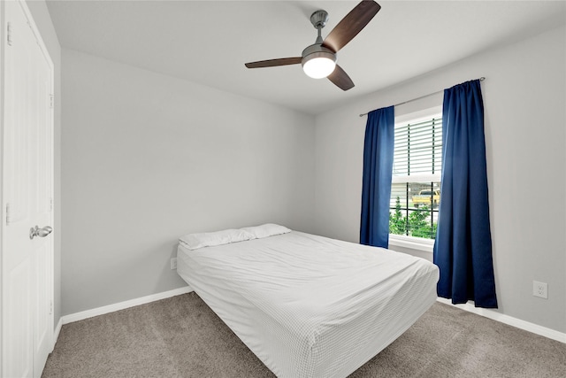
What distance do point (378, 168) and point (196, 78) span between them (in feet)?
8.05

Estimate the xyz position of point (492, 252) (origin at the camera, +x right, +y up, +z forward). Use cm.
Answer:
(195, -59, 228)

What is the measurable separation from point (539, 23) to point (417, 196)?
182 cm

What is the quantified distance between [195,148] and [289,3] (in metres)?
1.83

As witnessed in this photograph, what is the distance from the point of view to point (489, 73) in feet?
7.59

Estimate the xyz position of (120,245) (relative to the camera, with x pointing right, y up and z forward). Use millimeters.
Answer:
(-1629, -568, 2455)

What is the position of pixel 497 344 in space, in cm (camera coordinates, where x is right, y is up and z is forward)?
(165, -119, 188)

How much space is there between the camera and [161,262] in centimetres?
269

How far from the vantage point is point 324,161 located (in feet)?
13.2

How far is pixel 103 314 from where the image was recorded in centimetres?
231

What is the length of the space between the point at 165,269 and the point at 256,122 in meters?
2.19

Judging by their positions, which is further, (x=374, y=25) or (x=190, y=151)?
(x=190, y=151)

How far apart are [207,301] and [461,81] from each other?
10.5 ft

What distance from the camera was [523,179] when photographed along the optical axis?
2.12 meters

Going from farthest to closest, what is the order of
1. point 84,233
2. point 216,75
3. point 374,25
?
point 216,75
point 84,233
point 374,25

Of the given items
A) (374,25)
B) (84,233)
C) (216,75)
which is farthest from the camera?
(216,75)

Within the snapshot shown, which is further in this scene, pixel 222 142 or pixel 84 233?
pixel 222 142

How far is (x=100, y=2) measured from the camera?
1.71 m

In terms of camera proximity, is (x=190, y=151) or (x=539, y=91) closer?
(x=539, y=91)

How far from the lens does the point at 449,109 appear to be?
8.25ft

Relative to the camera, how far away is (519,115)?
7.06 feet

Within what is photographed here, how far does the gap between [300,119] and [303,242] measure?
2.13 meters

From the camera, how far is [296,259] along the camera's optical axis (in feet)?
7.20
